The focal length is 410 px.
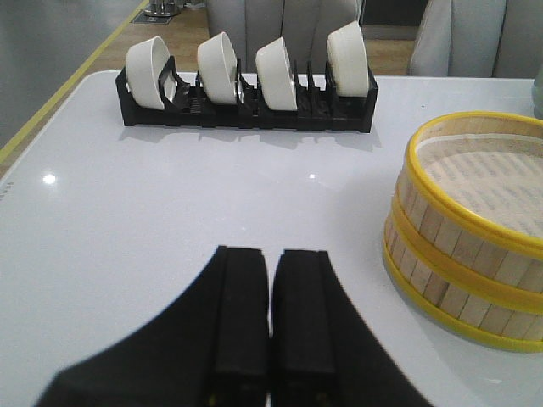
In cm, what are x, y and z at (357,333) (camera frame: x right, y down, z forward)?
(1.7, 2.9, 8.3)

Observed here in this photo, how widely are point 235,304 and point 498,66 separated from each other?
1.129 metres

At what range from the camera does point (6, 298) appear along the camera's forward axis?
41.1 centimetres

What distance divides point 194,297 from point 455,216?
299mm

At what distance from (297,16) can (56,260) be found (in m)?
1.169

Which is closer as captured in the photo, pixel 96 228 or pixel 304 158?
pixel 96 228

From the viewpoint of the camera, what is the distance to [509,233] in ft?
1.024

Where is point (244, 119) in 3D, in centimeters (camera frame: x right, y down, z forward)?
(-4.4, -10.5, 67.2)

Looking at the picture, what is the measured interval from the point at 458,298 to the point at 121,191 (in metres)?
0.413

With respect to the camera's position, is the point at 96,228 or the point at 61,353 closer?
the point at 61,353

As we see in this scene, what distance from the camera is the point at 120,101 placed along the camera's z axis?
25.75 inches

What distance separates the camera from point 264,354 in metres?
0.076

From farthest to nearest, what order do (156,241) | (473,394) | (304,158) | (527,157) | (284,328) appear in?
(304,158)
(156,241)
(527,157)
(473,394)
(284,328)

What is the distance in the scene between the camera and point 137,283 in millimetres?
428

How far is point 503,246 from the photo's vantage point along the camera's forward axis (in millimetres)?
319

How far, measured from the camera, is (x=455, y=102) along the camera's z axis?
0.779 m

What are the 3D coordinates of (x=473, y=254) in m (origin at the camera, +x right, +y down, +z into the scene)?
(0.164, 0.057, 0.343)

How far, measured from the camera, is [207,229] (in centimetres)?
49.3

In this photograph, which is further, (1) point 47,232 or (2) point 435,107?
(2) point 435,107

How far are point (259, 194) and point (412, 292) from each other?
22.7cm

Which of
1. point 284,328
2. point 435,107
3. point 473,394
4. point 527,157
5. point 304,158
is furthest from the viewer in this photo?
point 435,107

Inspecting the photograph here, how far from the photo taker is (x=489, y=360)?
374 mm

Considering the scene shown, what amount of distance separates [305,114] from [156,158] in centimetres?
24.6
